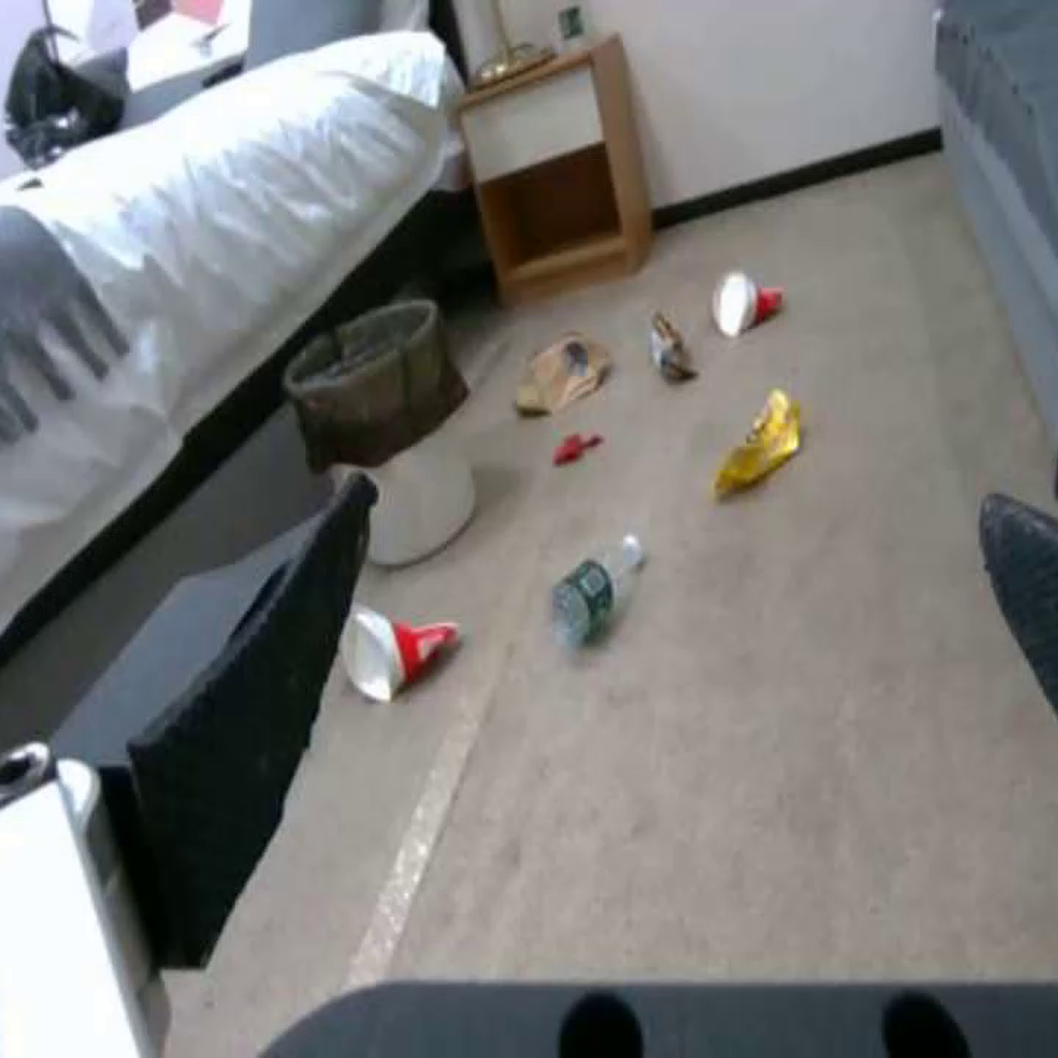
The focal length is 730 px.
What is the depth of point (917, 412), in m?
1.064
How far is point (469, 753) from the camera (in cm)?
81.9
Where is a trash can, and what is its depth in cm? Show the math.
Location: (375, 384)
Edge pixels: (310, 466), (451, 414)
Span in the image = sqrt((451 - 310)**2 + (466 - 414)**2) = 150 px
Actual span ~ 22.0 cm
Depth = focal length * actual span / span in the image = 730 * 22.0 / 150 = 107.1 cm
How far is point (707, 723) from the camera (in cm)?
74.5
